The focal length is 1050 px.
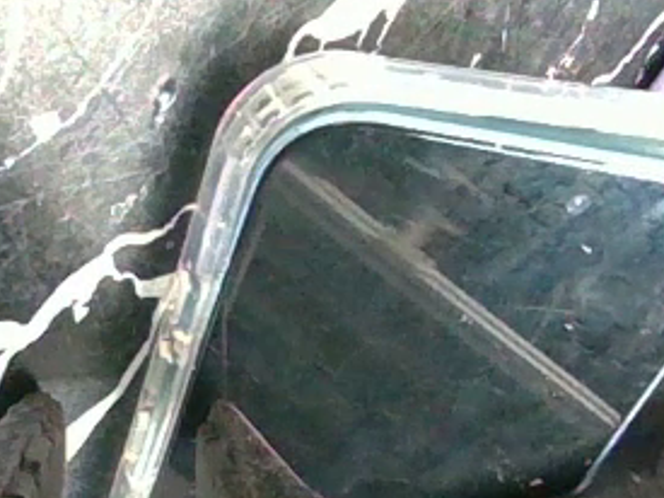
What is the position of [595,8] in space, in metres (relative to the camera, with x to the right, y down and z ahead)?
(0.041, -0.038, 0.178)

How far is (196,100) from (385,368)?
4.8 cm

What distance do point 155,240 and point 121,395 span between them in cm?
3.0

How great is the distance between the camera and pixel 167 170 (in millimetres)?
131

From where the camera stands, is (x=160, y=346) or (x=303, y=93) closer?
(x=303, y=93)

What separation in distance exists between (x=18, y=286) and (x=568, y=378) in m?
0.081

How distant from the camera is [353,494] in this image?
0.546ft

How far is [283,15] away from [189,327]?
0.043 metres

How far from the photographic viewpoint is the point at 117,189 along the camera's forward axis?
0.126 m

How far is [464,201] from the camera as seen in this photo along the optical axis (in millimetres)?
134

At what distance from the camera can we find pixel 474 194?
13.4 cm

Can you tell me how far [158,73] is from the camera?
0.392 feet

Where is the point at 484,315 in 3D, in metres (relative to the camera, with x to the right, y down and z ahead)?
(0.020, 0.009, 0.147)

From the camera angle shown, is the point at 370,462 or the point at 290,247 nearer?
the point at 290,247

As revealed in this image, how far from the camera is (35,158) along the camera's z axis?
114mm

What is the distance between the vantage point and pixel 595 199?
13.7cm

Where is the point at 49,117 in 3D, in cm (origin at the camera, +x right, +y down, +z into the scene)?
(-3.1, -1.5, 11.2)

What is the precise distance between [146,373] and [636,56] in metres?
0.106

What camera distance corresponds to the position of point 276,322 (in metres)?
0.141
